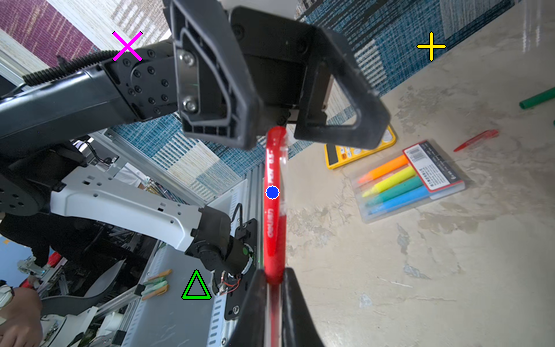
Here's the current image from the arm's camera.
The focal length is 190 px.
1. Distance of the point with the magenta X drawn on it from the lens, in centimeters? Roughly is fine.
roughly 47 cm
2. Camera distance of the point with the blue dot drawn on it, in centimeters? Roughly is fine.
roughly 8 cm
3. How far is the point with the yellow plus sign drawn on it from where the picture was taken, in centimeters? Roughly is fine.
roughly 49 cm
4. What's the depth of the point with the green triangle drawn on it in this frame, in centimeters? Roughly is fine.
roughly 50 cm
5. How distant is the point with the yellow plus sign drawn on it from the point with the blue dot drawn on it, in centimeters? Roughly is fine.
roughly 65 cm
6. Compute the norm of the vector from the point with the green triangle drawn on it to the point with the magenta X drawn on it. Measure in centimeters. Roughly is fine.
roughly 57 cm
